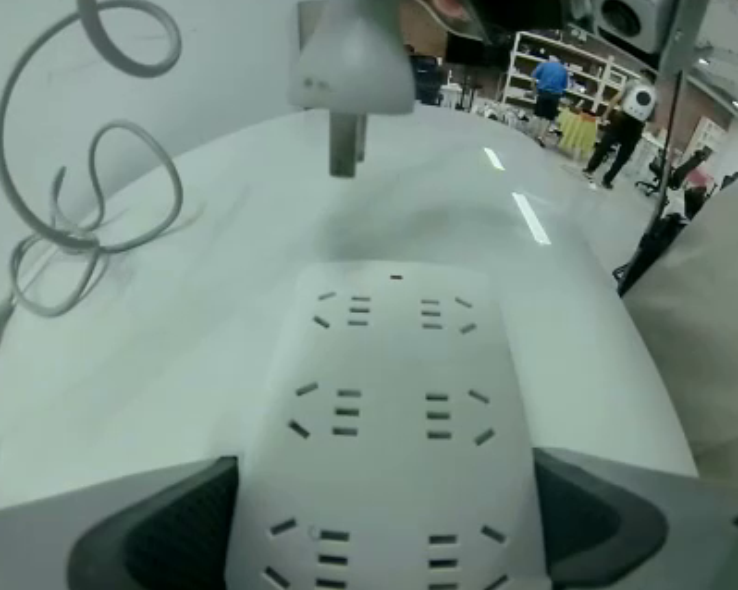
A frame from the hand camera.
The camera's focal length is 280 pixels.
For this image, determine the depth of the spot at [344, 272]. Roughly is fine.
Measured from the camera, the spot at [344, 272] is 5 inches away.

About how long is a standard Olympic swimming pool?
A standard Olympic swimming pool is 50 metres long.

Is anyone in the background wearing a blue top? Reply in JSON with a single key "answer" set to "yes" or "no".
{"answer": "yes"}

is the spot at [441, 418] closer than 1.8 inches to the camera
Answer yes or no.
No

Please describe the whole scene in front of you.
A white power strip with rows of slotted outlets lies on a white surface between your gripper's dark-tipped fingers, with a coiled grey cord off to the left. Part of some pale equipment hangs over the far side of the surface. In the background, people stand in a room with white shelves and assorted items.

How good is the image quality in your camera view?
The image is somewhat soft and low in detail, with visible wide-angle distortion.

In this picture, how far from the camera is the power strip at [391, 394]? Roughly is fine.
The estimated depth of the power strip at [391, 394] from the camera is 3 inches.

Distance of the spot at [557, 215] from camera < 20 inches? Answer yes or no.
Yes

